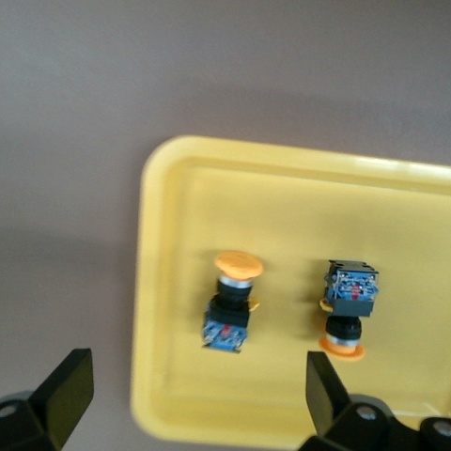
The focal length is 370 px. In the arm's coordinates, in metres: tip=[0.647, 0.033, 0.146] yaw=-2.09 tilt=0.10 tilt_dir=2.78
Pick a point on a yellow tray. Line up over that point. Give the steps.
Yellow tray: pixel (441, 230)
Where the gripper would land: (209, 260)
Offset right in the image ≈ 0.196 m
Offset up in the image ≈ 0.023 m
Image right, in the arm's axes = (cos(yaw), sin(yaw)) = (cos(-2.09), sin(-2.09)) = (-0.496, -0.868)
Image up, in the arm's axes = (-sin(yaw), cos(yaw)) = (0.868, -0.496)
Move = offset right × image right + offset up × image up = 0.196 × (-0.496, -0.868) + 0.023 × (0.868, -0.496) = (-0.077, -0.182) m
Goal = tip + move = (0.647, 0.033) + (-0.077, -0.182) = (0.570, -0.149) m
Distance to move = √((-0.077)² + (-0.182)²) = 0.198 m
Lined up already (within 0.02 m)? 0.198 ≥ 0.02, so no
